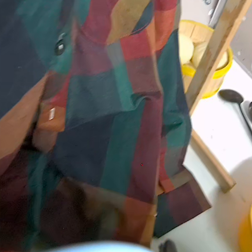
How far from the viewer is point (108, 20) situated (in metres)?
0.291

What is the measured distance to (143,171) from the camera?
1.150 ft

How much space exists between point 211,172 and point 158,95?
19.1 centimetres

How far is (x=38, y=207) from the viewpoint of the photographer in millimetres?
300

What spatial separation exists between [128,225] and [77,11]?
0.241 metres

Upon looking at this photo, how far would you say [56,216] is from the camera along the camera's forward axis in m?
0.369

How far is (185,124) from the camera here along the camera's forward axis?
438mm

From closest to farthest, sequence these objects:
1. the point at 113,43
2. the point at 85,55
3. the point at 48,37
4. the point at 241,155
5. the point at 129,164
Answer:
the point at 48,37
the point at 85,55
the point at 113,43
the point at 129,164
the point at 241,155

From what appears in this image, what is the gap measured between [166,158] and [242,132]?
7.58 inches

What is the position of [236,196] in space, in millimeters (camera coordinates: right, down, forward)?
(181, 105, 450)

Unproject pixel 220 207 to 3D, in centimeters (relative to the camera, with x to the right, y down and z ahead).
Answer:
(14.8, 11.6, 43.6)

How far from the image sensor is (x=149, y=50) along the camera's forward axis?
0.327 metres

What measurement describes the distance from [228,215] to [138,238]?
6.23 inches

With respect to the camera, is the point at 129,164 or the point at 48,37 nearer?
the point at 48,37

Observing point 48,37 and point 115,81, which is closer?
point 48,37

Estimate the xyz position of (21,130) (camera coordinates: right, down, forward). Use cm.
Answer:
(-7.3, 0.2, 20.5)

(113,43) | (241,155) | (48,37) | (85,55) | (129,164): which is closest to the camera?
(48,37)

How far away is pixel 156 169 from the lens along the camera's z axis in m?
0.352

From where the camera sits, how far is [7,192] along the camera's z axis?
1.029ft

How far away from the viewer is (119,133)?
35.2 cm

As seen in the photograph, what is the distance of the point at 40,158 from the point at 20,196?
43 millimetres

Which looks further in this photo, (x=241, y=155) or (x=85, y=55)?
(x=241, y=155)
